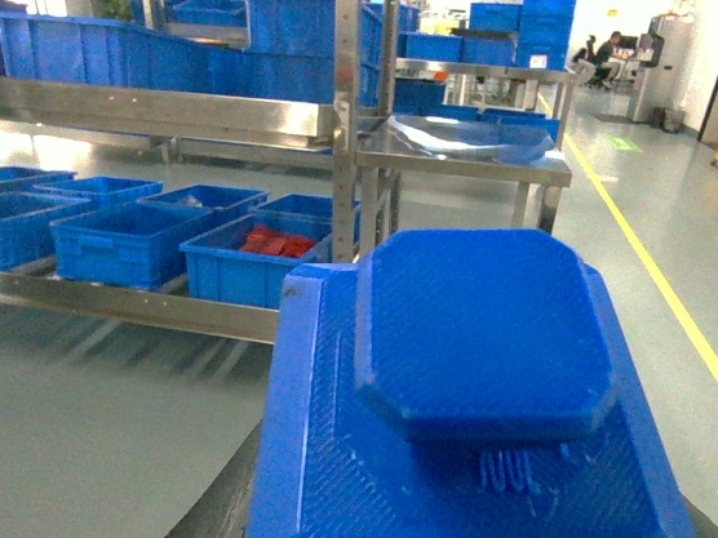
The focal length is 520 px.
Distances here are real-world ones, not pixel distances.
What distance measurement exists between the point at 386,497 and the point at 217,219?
1.937 meters

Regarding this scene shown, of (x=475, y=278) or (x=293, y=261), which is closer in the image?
(x=475, y=278)

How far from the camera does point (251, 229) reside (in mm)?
1858

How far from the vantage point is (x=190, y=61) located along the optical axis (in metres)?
1.597

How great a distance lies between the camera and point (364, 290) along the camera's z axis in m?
0.064

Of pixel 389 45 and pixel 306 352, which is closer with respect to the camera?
pixel 306 352

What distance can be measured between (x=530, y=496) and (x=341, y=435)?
0.078 ft

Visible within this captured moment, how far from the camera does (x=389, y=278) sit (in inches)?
2.53

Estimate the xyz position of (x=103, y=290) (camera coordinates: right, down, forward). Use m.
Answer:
(-0.722, 0.063, 1.520)

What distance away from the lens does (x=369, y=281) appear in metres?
0.064

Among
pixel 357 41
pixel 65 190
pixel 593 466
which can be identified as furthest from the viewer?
pixel 65 190

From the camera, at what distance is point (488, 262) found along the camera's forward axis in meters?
0.066

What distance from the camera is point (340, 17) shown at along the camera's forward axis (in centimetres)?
120.2

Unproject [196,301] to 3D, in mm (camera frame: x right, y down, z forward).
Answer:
(-445, 90, 1465)

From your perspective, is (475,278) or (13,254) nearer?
(475,278)

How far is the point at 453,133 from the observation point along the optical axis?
1654 mm

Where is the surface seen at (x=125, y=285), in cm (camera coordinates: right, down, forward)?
(-67.7, 5.0, 155.7)

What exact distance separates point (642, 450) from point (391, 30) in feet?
6.243

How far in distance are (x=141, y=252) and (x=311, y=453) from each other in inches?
62.72

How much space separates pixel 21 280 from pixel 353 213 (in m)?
0.993

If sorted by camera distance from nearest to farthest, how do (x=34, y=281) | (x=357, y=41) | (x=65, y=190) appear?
1. (x=357, y=41)
2. (x=34, y=281)
3. (x=65, y=190)

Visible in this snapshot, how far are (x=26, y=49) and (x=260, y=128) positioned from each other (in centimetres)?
63.0

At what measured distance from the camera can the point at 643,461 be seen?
2.45 inches
